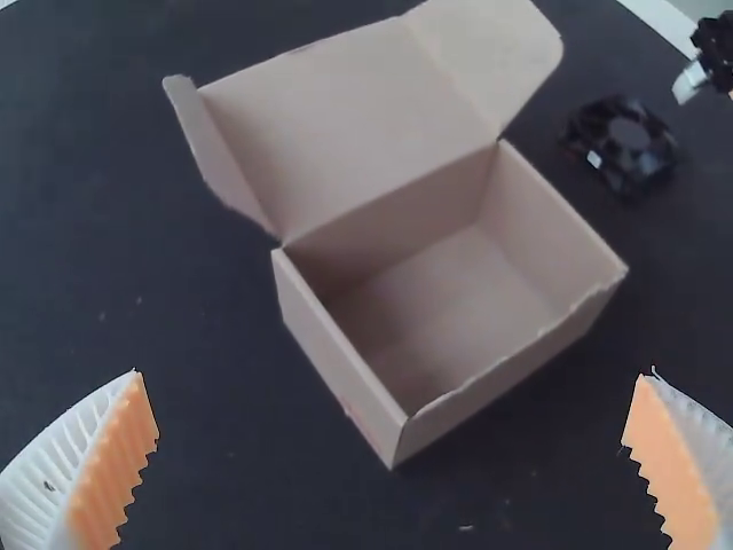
Query: What's the additional depth of pixel <2, 273> compared with pixel <700, 488> in meters?
Result: 0.339 metres.
Query: Could you work out the distance between pixel <606, 105> and pixel <533, 312> in meters?
Result: 0.230 metres.
Query: How far away does pixel <606, 105> sit from the point where this was shot in meters?
Result: 0.541 metres.
Query: What's the distance to pixel <291, 366> from the camera position in meters?
Result: 0.414 metres.
Query: What's the z-distance of pixel <355, 296> from the camera in meters?
Result: 0.444 metres.
Query: Camera distance of pixel <533, 312> in meters?
Result: 0.449 metres.
Query: Determine the distance from pixel <291, 366> to pixel <4, 274>. [meters]
Result: 0.264 metres.
Query: Quick one: depth of pixel <4, 274> in meters?
Result: 0.428 metres.
